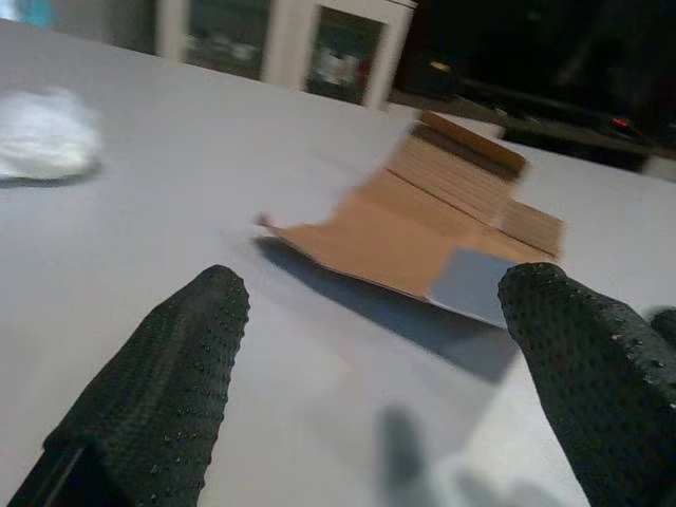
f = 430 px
Operator: The surface at (345, 324) from the cardboard at pixel (423, 243), distance? I need it in centimetres.
Robot: 8.4 centimeters
Operator: Looking at this photo, what's the depth of the cardboard at pixel (423, 243)? I need it in centimetres.
Robot: 25.5 centimeters
Operator: Work out how far the surface at (7, 446) is from the camera's viewpoint. I need it in centimetres.
Robot: 11.5 centimeters
